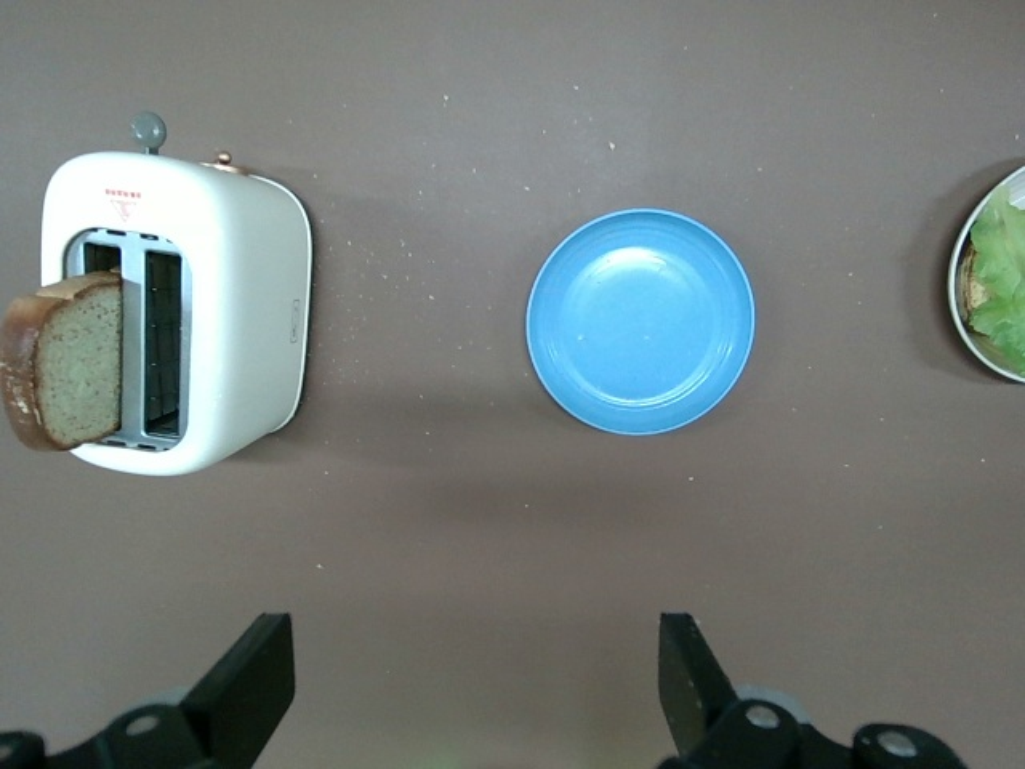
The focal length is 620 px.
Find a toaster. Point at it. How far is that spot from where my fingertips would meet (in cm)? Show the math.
Where the fingertips would meet: pixel (478, 626), depth ≈ 16.4 cm
Toaster: pixel (209, 241), depth ≈ 40.7 cm
Ahead = object depth - fingertip depth = 40.7 - 16.4 = 24.3 cm
Right of the fingertips ≈ -19.4 cm
Down from the fingertips ≈ -16.2 cm
Straight-line distance = √(ahead² + right² + down²) = √(24.3² + (-19.4)² + (-16.2)²) = 35.1 cm
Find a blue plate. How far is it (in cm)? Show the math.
Pixel: (643, 303)
Edge pixels: (527, 322), (753, 322)
Size in pixels = 753 - 527 = 226 px
Physical size ≈ 19.7 cm
Distance = focal length · physical size / size in pixels = 620 · 19.7 / 226 = 54.0 cm
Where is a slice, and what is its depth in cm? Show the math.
Pixel: (58, 332)
Edge pixels: (60, 282), (60, 449)
Size in pixels = 449 - 282 = 167 px
Physical size ≈ 10.3 cm
Distance = focal length · physical size / size in pixels = 620 · 10.3 / 167 = 38.2 cm
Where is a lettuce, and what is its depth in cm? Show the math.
Pixel: (998, 231)
Edge pixels: (996, 189), (996, 348)
Size in pixels = 348 - 189 = 159 px
Physical size ≈ 13.1 cm
Distance = focal length · physical size / size in pixels = 620 · 13.1 / 159 = 51.1 cm
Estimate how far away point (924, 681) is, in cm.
62.9
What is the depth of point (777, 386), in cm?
57.4
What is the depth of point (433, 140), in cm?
54.1
